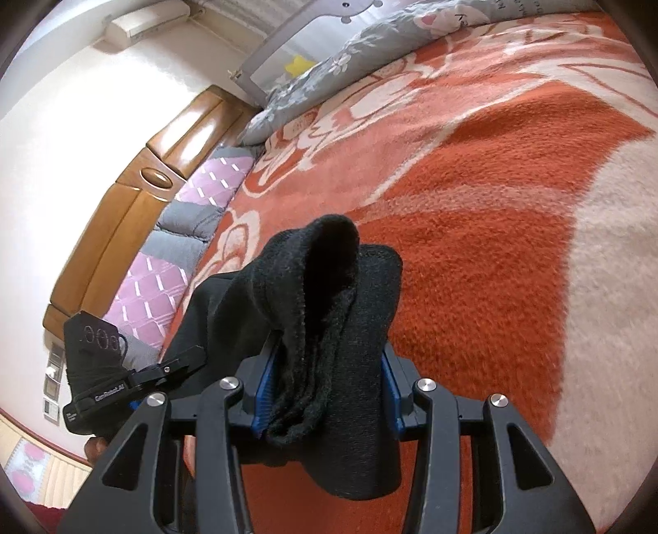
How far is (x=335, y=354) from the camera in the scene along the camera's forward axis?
10.8cm

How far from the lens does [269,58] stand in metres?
1.190

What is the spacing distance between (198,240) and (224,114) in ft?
3.388

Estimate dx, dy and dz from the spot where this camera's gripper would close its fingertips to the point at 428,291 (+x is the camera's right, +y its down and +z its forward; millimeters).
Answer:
(84, -21, 71)

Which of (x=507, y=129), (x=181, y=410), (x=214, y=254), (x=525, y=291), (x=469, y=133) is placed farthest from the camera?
(x=214, y=254)

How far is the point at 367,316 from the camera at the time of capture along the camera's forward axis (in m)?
0.114

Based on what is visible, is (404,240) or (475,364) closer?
(475,364)

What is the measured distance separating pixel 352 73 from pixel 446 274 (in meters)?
0.813

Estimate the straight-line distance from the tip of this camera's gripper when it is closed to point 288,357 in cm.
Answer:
3.3

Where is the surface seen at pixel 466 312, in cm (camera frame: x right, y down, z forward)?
(10.4, 2.9, 16.6)

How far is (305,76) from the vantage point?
104.9 cm

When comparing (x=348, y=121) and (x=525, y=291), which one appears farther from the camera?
(x=348, y=121)

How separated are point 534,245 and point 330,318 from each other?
16.4cm

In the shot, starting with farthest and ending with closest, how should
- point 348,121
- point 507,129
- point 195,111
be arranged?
point 195,111, point 348,121, point 507,129

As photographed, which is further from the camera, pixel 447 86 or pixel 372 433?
pixel 447 86

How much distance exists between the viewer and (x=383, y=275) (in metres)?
0.124

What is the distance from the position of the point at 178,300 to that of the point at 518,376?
0.978m

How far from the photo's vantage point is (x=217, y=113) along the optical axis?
1.329m

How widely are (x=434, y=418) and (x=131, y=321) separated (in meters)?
1.021

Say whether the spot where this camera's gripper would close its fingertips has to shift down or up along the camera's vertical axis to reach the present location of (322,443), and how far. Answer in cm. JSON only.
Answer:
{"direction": "down", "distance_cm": 4.1}

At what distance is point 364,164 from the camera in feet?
1.255

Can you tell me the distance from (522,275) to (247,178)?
113.3cm

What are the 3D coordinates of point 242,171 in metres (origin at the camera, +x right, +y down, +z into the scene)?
(-0.400, -0.487, 1.091)

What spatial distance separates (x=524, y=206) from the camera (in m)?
0.161

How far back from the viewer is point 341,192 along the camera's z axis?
390 mm

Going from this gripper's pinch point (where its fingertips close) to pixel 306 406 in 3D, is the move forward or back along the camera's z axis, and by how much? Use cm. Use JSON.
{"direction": "back", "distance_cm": 3.3}

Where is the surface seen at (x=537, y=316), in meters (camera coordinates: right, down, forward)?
(0.140, 0.028, 0.122)
